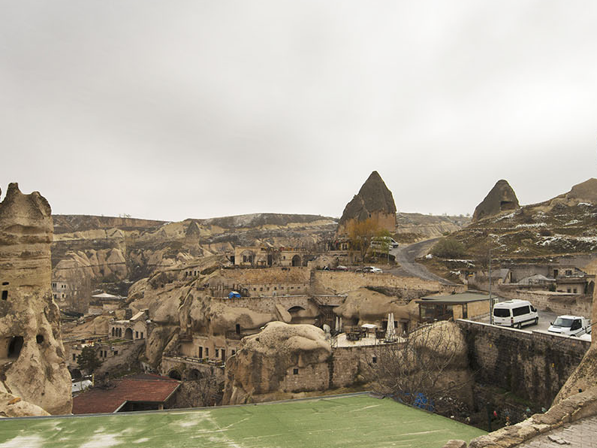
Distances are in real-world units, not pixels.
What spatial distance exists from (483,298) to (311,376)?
13.1 metres

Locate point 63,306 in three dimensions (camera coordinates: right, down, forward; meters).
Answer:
(-37.35, 13.19, 68.61)

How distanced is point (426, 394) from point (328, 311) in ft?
51.4

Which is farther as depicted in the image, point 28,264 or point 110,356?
point 110,356

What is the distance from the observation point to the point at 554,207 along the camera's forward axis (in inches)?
2651

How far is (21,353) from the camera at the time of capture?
15.7m

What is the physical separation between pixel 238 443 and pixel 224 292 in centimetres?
2805

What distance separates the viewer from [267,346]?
64.1ft

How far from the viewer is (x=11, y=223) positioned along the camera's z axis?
17.2 m

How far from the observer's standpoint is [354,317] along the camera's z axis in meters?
31.1

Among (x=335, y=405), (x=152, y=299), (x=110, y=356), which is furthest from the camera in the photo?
(x=152, y=299)

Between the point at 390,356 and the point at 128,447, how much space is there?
14.3 meters

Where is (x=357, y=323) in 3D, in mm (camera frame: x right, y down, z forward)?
(3959, 6997, 30991)

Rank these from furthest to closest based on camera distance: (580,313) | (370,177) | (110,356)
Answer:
1. (370,177)
2. (110,356)
3. (580,313)

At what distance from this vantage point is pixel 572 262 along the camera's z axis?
4108cm

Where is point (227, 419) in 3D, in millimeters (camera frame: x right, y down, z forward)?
(-1630, 4461, 9963)

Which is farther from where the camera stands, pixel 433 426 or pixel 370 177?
pixel 370 177

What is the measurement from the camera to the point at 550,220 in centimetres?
6183

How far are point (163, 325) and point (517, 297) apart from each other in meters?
27.9

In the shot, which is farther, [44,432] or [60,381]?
[60,381]

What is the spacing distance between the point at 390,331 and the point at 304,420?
13938mm

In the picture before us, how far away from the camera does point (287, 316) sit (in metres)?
33.3

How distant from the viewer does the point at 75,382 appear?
32934mm
